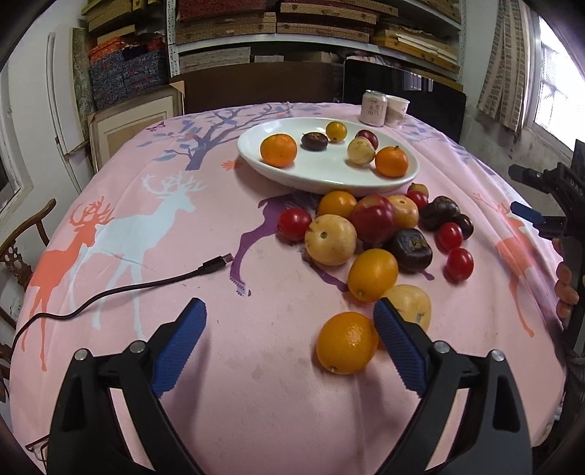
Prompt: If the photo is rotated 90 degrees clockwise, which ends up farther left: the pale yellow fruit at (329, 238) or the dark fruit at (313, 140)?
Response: the pale yellow fruit

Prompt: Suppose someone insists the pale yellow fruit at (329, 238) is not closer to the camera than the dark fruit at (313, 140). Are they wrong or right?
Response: wrong

